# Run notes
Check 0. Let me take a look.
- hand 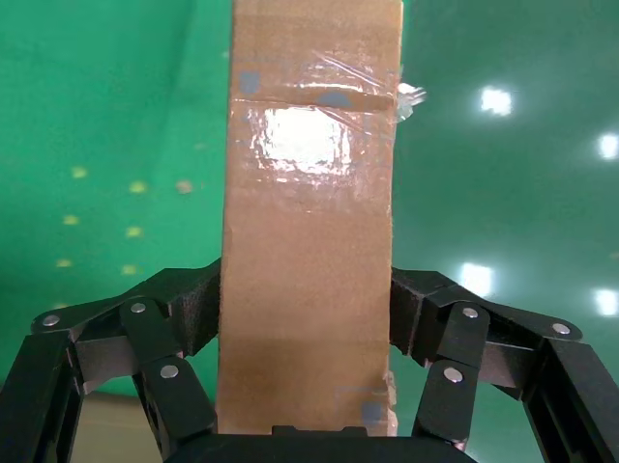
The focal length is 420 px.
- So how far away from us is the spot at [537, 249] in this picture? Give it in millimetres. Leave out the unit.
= 721
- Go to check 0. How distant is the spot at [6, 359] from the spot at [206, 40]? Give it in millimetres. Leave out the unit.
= 466
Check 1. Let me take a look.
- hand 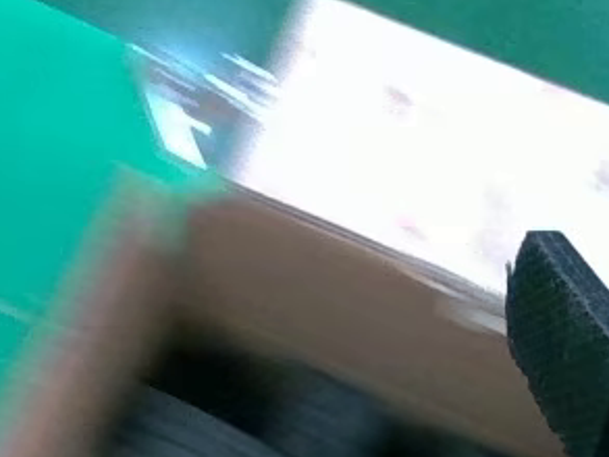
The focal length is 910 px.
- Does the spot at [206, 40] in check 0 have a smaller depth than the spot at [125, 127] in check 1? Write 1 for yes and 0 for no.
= 0
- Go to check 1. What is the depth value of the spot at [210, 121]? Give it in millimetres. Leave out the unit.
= 462
